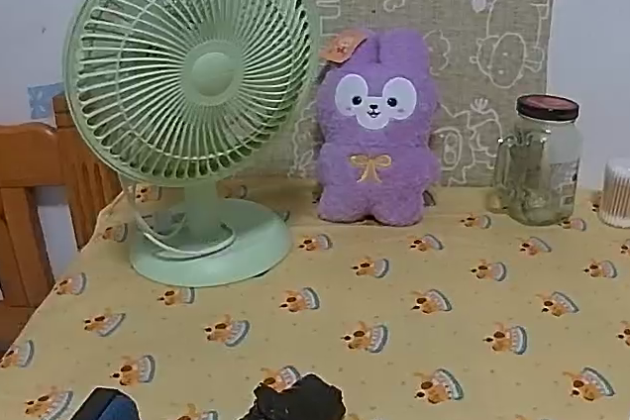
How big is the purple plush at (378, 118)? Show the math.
True size ≈ 22.0 cm
Edges: (377, 32), (380, 221)
Size in the image = √((380 − 377)² + (221 − 32)²) = 189 px
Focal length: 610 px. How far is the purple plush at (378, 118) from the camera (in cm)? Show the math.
Depth = focal length × true size / size in the image = 610 × 22.0 / 189 = 71.0 cm
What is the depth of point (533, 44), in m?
0.722
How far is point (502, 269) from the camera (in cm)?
59.9
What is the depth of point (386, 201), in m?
0.673
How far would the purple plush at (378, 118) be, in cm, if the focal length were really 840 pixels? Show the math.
Depth = focal length × true size / size in the image = 840 × 22.0 / 189 = 97.8 cm
